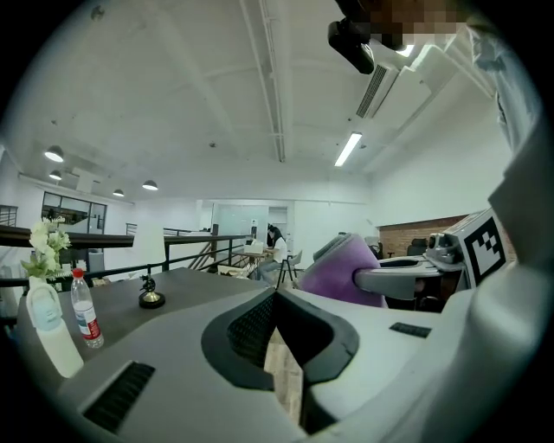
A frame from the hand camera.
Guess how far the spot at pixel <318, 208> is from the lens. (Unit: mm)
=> 3722 millimetres
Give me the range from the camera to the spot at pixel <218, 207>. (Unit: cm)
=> 585.5 centimetres
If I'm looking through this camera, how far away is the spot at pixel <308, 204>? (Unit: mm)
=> 3758 millimetres
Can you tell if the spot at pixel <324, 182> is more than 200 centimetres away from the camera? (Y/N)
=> Y
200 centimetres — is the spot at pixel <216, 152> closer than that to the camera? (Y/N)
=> N
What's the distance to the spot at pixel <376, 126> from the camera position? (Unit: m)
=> 1.906 metres
